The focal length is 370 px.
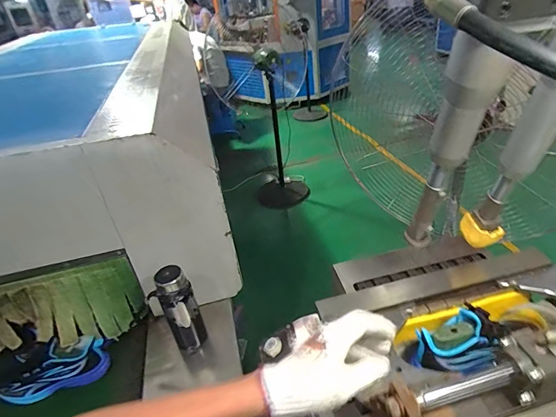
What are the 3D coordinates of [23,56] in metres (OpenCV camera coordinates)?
(-1.456, -0.875, 2.281)

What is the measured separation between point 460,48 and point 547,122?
0.22 metres

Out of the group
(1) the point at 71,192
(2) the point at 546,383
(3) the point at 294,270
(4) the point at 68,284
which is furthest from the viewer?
(3) the point at 294,270

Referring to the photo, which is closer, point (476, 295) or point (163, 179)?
point (476, 295)

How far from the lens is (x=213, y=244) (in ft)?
3.39

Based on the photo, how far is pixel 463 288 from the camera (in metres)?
0.73

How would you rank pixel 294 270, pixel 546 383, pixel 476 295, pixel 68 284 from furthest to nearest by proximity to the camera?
pixel 294 270 > pixel 68 284 > pixel 476 295 > pixel 546 383

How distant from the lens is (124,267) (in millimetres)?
1034

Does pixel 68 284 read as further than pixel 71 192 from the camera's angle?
Yes

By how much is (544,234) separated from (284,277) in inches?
74.32

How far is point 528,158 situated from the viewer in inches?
22.64

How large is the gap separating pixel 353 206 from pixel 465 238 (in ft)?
5.97

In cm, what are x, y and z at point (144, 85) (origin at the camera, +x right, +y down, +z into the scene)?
(-46.7, -43.4, 135.9)

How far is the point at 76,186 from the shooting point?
898mm

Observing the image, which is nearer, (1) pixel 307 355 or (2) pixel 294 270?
(1) pixel 307 355

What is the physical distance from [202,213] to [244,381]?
1.988ft

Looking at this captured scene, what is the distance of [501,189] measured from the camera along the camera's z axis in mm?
657

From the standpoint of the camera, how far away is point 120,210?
3.077ft

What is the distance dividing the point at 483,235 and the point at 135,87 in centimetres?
115.0

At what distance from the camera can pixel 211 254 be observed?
3.418ft

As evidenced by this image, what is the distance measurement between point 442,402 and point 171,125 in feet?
4.00

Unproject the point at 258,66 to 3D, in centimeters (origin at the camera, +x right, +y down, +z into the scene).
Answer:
(-12.4, -95.1, 251.5)

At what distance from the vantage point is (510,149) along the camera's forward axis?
1.943ft
